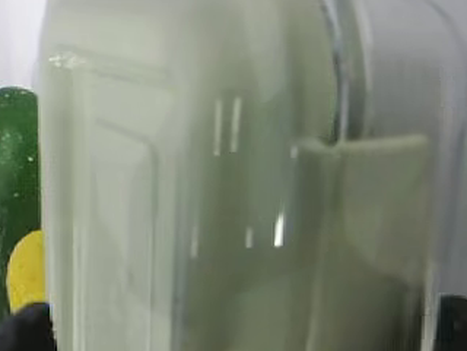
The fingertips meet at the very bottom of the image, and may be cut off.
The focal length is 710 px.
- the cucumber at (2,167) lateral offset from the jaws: Left: 10.0 centimeters
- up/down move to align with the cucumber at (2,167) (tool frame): Down: 4.5 centimeters
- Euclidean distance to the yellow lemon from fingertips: 16.9 centimeters
